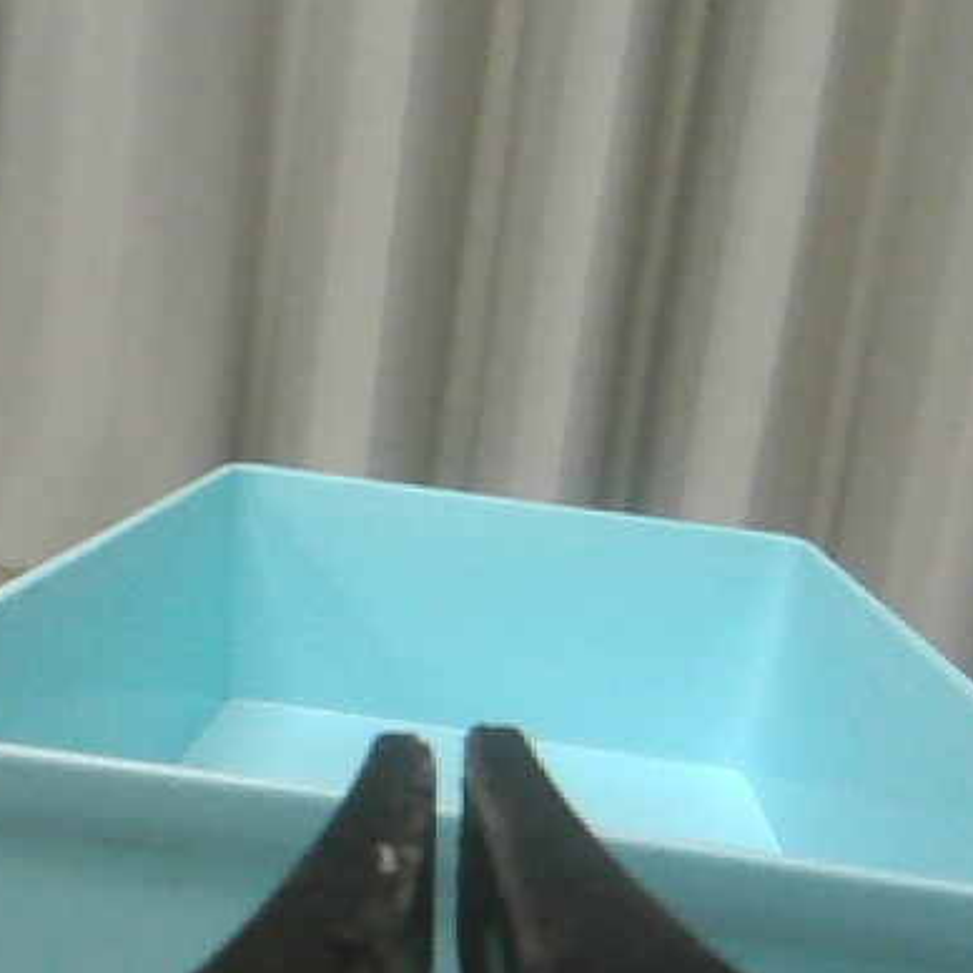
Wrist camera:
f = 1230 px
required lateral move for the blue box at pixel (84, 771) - left
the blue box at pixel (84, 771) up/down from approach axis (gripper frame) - down by 38 mm
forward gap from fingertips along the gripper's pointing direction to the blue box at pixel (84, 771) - 82 mm
